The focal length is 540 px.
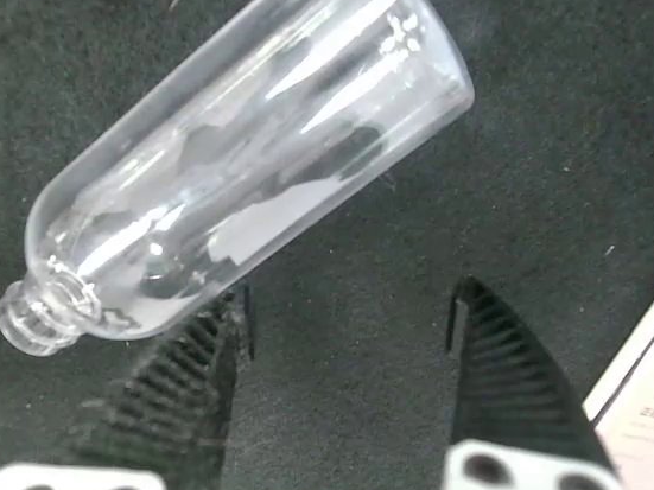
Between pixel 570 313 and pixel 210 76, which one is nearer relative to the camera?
pixel 210 76

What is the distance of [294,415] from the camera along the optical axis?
0.174 metres

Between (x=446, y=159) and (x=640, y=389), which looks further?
(x=640, y=389)

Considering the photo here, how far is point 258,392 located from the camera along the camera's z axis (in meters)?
0.168

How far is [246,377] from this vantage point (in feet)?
0.542

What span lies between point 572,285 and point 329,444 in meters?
0.091

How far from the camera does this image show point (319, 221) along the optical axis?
14.2 centimetres

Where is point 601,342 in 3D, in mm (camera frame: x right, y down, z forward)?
(83, 29, 168)

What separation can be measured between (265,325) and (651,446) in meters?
0.131

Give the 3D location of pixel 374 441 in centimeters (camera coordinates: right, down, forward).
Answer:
(1.6, 6.5, 18.2)

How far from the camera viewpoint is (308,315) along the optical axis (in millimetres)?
156

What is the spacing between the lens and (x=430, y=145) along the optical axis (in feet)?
0.443

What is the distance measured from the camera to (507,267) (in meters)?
0.153

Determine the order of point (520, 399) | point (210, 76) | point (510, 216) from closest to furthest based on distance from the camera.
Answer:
point (520, 399)
point (210, 76)
point (510, 216)

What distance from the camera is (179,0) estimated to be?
0.114 metres

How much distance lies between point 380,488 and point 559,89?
14.1 centimetres

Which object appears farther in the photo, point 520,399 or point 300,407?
point 300,407

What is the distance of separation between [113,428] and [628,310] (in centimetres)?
14.5

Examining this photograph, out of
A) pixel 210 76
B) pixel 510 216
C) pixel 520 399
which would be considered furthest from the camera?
pixel 510 216

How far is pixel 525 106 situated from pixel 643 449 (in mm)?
123

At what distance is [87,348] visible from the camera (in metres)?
0.153

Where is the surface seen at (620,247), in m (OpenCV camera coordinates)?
(0.081, 0.001, 0.153)

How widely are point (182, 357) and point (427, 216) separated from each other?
74mm
